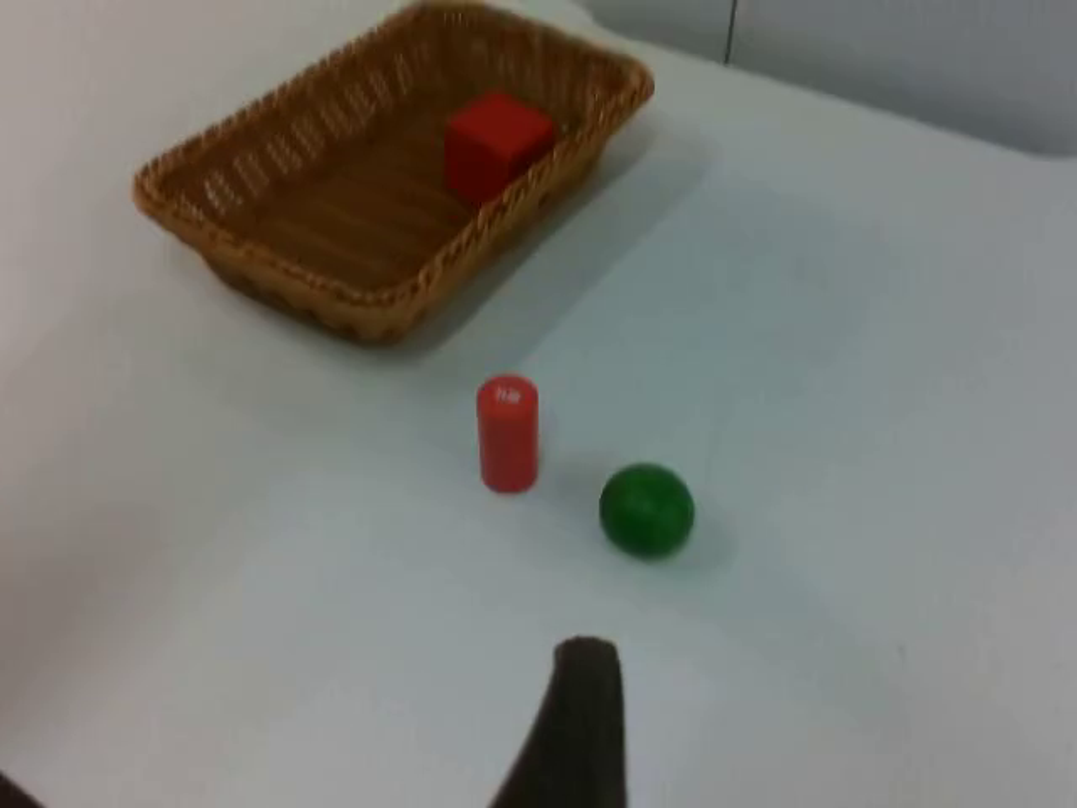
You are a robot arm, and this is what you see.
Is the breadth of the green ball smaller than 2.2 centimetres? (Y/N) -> N
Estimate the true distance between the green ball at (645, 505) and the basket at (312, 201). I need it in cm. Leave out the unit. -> 32.4
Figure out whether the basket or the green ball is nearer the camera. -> green ball
